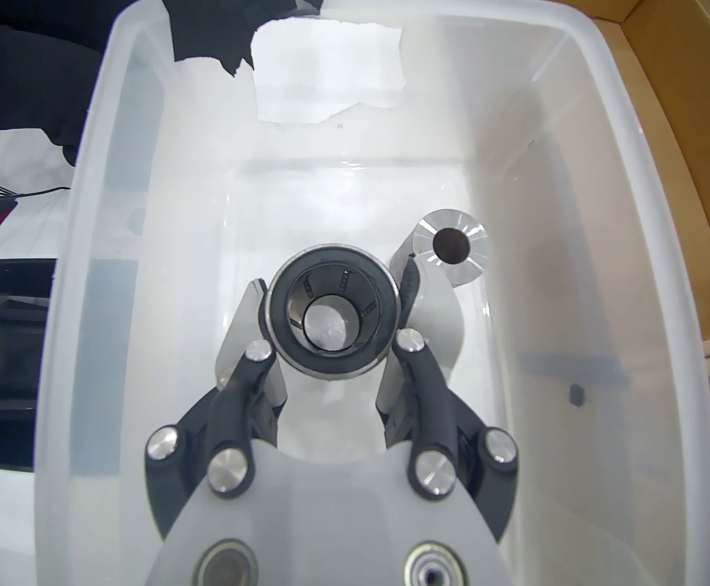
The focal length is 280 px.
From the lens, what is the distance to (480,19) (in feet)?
0.33

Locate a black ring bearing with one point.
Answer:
(335, 262)

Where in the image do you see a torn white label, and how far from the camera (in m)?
(330, 77), 0.124 m

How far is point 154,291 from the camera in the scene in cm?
11.4

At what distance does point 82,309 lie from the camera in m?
0.07

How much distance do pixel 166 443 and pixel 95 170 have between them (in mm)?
87

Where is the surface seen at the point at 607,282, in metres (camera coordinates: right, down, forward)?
(0.097, -0.004, 0.102)

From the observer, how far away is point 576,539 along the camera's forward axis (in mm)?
115

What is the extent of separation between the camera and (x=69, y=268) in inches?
2.84

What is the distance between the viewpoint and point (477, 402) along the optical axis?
0.552 feet

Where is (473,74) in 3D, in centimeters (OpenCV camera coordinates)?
(5.9, -10.8, 12.7)

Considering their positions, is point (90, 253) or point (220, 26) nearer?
point (90, 253)

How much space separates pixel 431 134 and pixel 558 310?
124mm

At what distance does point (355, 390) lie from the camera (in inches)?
6.47

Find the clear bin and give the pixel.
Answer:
(90,220)

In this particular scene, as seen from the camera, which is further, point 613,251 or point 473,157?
point 473,157

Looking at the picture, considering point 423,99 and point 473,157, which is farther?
point 473,157

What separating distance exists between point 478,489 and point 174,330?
0.456 ft

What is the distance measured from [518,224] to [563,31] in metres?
0.09

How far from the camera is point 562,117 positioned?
4.54 inches

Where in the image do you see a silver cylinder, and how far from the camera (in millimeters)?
(473, 243), 130 millimeters
